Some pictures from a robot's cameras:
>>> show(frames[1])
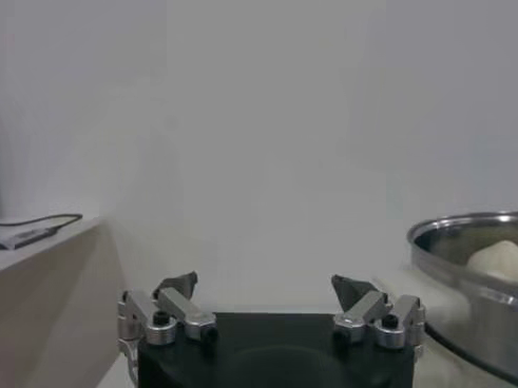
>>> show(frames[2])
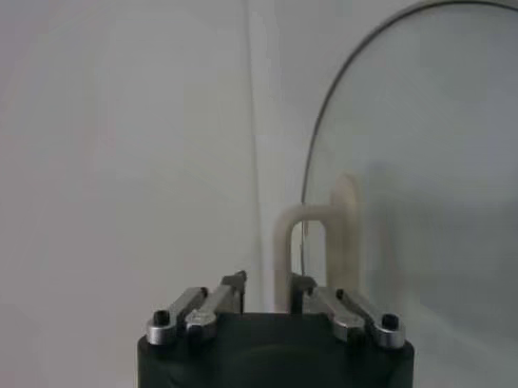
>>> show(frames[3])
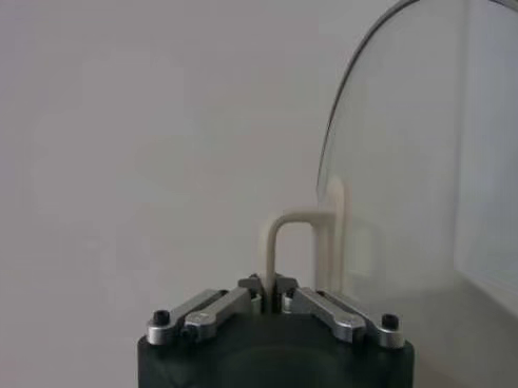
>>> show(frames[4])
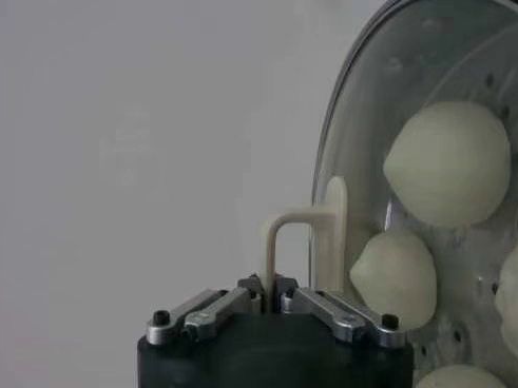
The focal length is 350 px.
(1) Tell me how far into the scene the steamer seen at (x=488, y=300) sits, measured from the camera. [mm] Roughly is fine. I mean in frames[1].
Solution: 249
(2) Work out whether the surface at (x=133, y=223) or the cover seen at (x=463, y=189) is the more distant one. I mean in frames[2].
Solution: surface at (x=133, y=223)
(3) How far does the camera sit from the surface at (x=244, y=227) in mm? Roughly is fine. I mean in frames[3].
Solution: 576
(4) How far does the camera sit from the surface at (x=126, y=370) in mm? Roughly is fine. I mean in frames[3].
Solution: 638
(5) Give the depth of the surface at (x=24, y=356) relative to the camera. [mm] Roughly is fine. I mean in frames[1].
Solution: 721
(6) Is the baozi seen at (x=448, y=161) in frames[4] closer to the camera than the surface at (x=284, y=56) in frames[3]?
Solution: yes
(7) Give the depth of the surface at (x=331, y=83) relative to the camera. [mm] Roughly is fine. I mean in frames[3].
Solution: 530
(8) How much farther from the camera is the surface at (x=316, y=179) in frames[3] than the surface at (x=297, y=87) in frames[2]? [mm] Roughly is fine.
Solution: 201
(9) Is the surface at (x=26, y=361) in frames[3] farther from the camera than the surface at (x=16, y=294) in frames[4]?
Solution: yes
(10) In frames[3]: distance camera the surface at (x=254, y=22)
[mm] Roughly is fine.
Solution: 519
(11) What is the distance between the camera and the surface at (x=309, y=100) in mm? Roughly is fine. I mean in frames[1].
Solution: 636
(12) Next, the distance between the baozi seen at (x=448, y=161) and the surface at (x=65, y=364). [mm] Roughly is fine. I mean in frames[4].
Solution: 566
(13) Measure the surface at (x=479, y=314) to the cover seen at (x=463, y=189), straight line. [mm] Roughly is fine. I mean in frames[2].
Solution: 60
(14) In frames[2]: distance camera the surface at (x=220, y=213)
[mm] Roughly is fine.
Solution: 550
